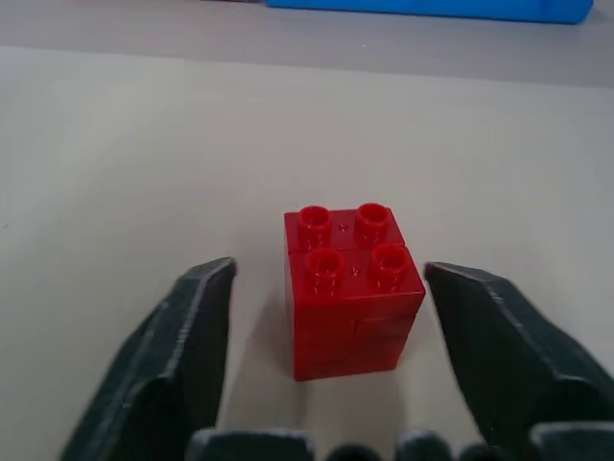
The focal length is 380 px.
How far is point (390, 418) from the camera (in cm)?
10.2
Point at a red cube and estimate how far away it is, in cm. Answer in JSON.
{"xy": [350, 287], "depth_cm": 8.8}
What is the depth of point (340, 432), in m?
0.100
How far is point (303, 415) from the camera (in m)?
0.103
